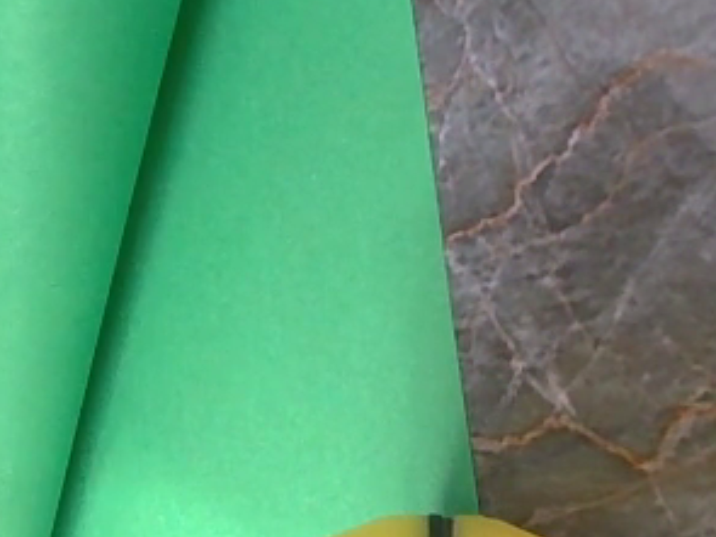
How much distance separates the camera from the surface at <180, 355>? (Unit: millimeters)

116

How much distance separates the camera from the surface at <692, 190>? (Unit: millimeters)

69

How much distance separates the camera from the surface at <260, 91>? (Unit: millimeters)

96

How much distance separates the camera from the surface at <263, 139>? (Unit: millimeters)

98

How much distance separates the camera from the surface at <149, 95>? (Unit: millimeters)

101

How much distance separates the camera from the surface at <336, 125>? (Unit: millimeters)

91

